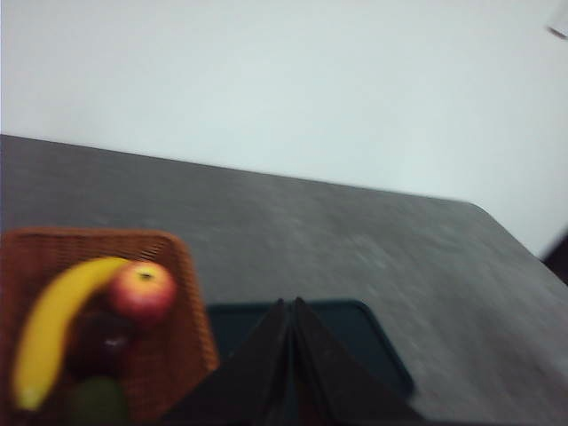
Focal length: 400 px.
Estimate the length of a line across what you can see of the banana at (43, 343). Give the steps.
Actual size ≈ 15.5 cm
Edges: (13, 394), (95, 258)
Size in the image = sqrt((95 - 13)^2 + (394 - 258)^2) = 159 px
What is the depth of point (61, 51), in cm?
61.0
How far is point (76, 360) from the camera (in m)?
0.363
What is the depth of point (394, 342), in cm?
60.6
